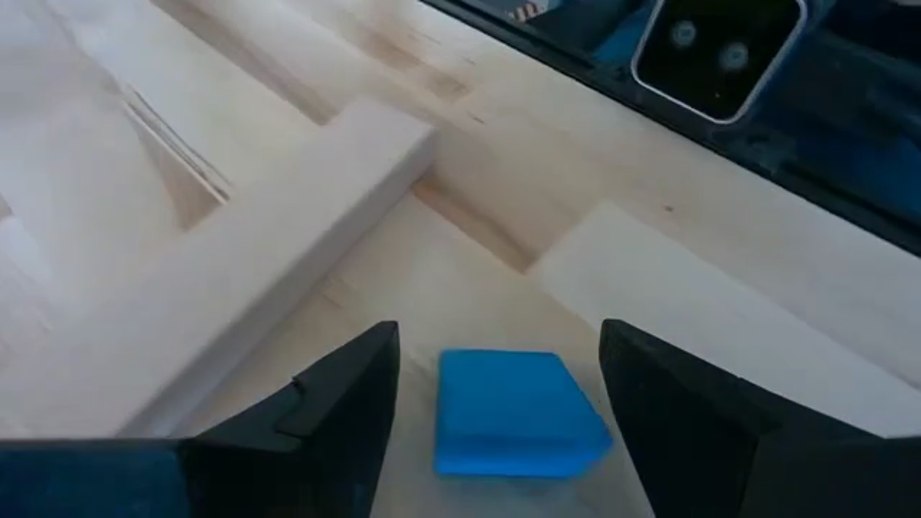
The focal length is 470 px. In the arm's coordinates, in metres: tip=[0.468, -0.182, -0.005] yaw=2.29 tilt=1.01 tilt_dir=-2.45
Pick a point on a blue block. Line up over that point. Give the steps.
Blue block: at (514, 412)
Spot straight below the gripper: (507, 344)
Gap right in the image ≈ -0.001 m
Gap up in the image ≈ -0.019 m
Image right, in the arm's axes = (cos(yaw), sin(yaw)) = (cos(2.29), sin(2.29)) = (-0.659, 0.752)
Image up, in the arm's axes = (-sin(yaw), cos(yaw)) = (-0.752, -0.659)
Move = gap right * image right + gap up * image up = -0.001 * (-0.659, 0.752) + (-0.019) * (-0.752, -0.659) = (0.015, 0.012) m
Goal = tip + move = (0.468, -0.182) + (0.015, 0.012) = (0.483, -0.170) m
Length of the move = sqrt(0.015^2 + 0.012^2) = 0.019 m
Already lined up (within 0.02 m)? 0.019 < 0.02, so yes
